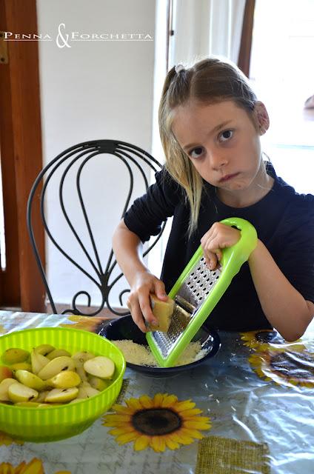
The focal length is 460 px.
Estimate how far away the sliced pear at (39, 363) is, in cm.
59.5
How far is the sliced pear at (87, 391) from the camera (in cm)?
55.0
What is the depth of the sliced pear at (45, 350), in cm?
63.3
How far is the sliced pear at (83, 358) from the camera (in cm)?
62.4
